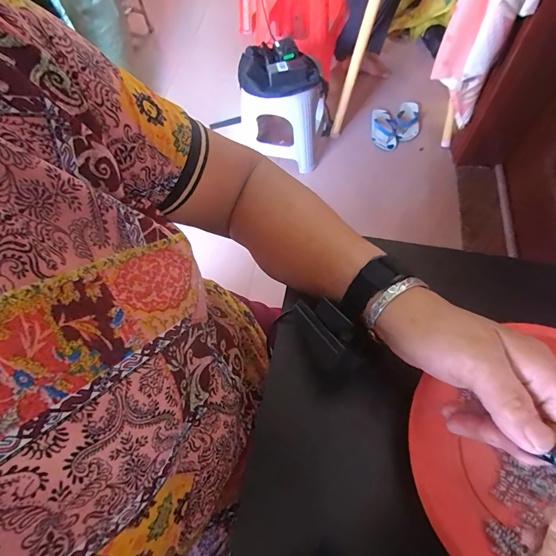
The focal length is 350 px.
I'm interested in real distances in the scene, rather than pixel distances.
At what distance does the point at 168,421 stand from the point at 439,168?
5.001ft

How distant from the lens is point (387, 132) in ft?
4.942

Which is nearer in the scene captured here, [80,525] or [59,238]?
[80,525]

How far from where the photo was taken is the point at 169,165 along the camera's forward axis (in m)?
0.278

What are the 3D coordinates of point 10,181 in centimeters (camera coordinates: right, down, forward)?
(-14.1, -5.1, 18.2)

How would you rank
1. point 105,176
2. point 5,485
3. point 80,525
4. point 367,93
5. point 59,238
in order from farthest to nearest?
point 367,93 → point 105,176 → point 59,238 → point 80,525 → point 5,485

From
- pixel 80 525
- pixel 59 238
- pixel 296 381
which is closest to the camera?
pixel 80 525

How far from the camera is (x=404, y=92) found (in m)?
1.684

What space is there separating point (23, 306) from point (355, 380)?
257 millimetres

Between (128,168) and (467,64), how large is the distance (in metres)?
1.245

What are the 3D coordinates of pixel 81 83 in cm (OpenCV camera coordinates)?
(-12.4, -12.3, 21.7)

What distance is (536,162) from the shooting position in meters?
1.270

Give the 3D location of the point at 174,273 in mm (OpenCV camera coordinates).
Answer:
(-77, -3, 258)

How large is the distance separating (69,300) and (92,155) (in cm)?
9.2

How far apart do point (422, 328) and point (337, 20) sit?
2099 millimetres

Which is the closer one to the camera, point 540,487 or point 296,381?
point 540,487

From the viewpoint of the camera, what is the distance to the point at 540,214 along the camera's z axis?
1.306 metres

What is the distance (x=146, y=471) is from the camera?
20.6 centimetres

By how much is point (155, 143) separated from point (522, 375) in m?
0.285

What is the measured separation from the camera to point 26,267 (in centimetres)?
18.3

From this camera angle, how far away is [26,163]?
183 millimetres

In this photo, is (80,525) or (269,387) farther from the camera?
(269,387)

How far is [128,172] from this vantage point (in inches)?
10.09
